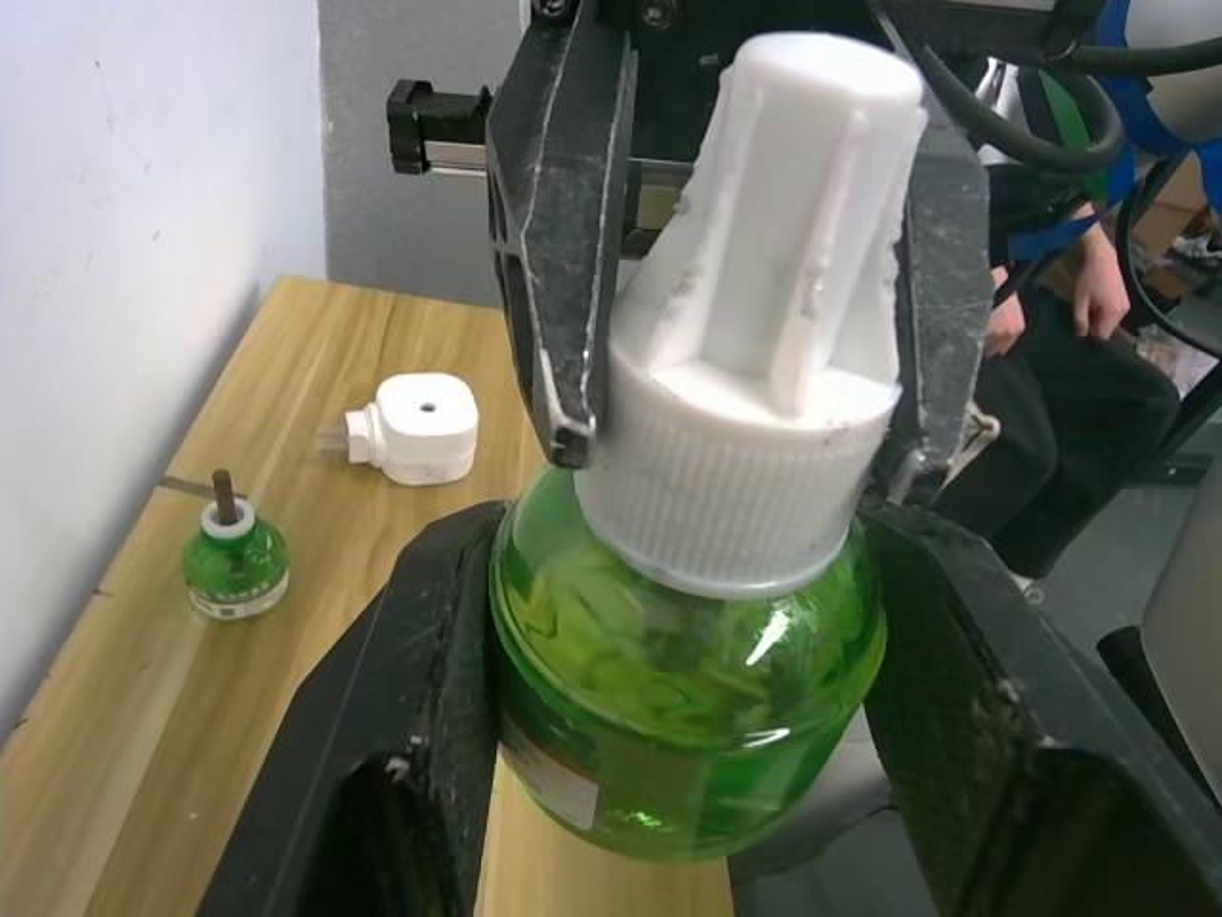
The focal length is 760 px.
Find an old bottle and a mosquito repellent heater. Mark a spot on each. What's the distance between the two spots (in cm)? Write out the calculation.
Old bottle: pixel (231, 562), depth ≈ 32.4 cm
Mosquito repellent heater: pixel (415, 426), depth ≈ 39.8 cm
Difference across the image ≈ 8.6 cm
Depth difference = 39.8 - 32.4 = 7.4 cm
Distance = sqrt(difference across the image^2 + depth difference^2) = sqrt(8.6^2 + 7.4^2) = 11.3 cm
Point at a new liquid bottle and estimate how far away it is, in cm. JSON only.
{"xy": [688, 669], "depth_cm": 6.6}
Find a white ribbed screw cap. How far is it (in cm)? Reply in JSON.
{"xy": [764, 363], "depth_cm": 5.8}
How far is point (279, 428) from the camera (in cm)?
44.0
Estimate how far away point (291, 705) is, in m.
0.06
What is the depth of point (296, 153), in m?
0.58
